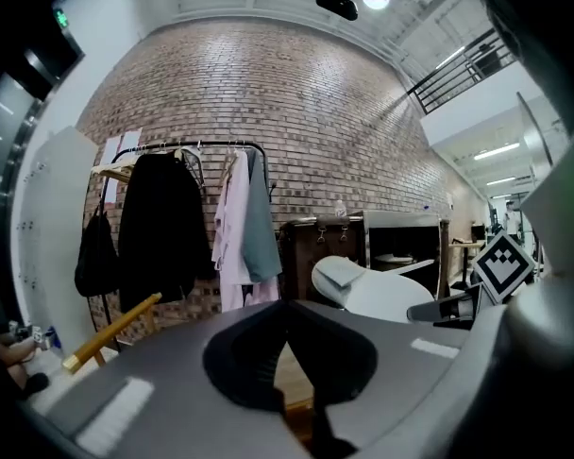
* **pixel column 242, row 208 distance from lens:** 46.5 cm
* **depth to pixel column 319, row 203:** 103.9 cm
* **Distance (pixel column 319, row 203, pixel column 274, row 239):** 64.9 cm
